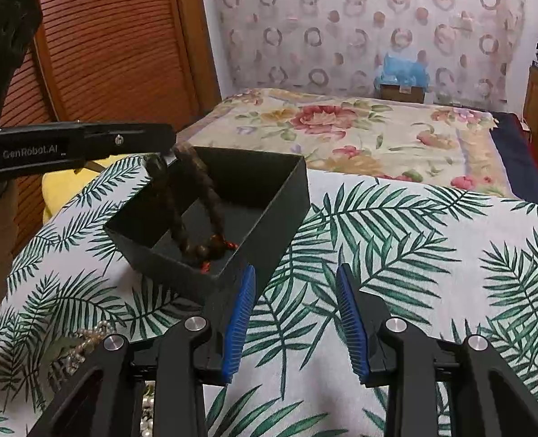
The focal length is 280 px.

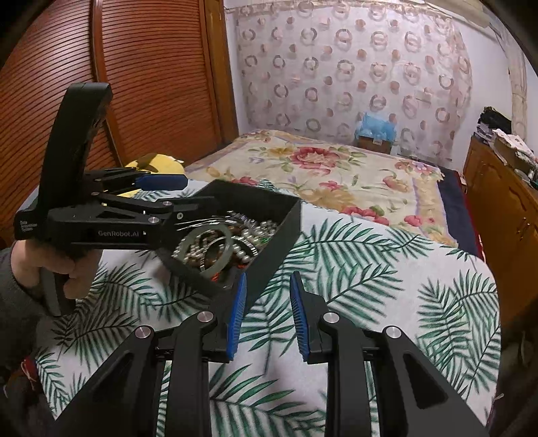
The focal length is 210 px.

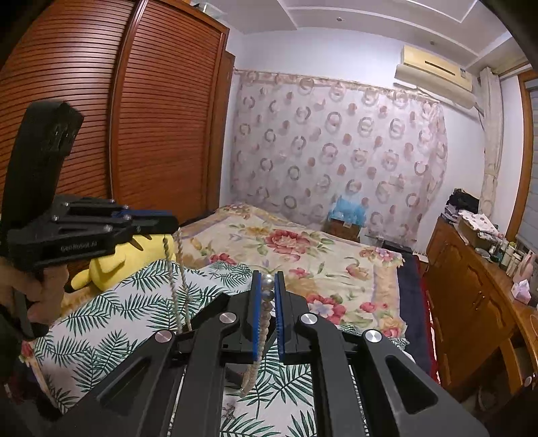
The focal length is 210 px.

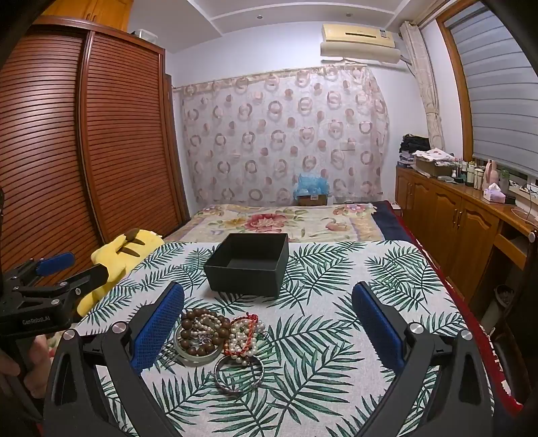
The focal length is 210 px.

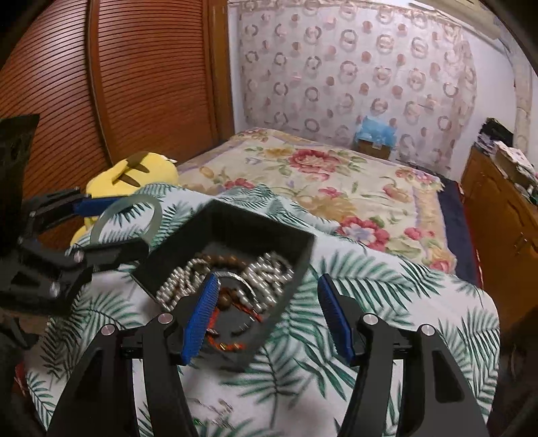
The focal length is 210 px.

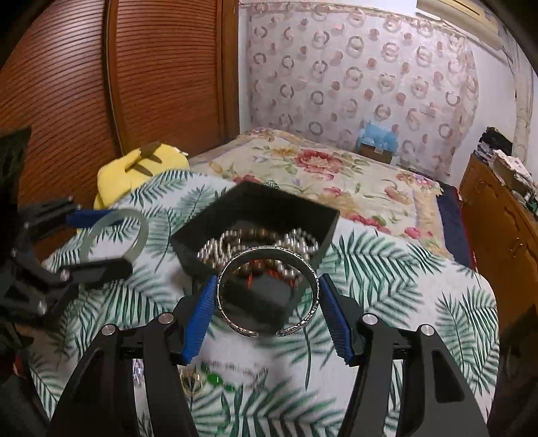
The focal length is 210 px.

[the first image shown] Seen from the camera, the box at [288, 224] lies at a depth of 21.7 centimetres.
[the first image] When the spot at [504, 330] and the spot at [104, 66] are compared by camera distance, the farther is the spot at [104, 66].
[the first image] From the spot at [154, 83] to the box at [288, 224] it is 114.3 centimetres.
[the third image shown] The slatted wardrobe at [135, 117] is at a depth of 73.1 centimetres.
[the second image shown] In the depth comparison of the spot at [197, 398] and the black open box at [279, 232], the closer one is the spot at [197, 398].
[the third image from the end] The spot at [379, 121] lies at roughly 175.8 centimetres from the camera.
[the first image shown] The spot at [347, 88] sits 184.0 centimetres from the camera.
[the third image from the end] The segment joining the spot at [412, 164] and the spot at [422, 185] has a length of 35.1 centimetres.
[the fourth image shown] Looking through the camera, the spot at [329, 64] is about 163.9 centimetres away.
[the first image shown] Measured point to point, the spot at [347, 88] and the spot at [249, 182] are 192.3 centimetres apart.
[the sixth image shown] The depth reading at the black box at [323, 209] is 22.0 centimetres.
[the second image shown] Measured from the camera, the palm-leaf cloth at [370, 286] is 19.2 centimetres away.
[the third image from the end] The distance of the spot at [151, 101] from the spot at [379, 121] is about 211.4 centimetres.
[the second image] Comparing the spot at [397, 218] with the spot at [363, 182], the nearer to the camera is the spot at [397, 218].
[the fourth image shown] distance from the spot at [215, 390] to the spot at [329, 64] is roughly 252.6 centimetres
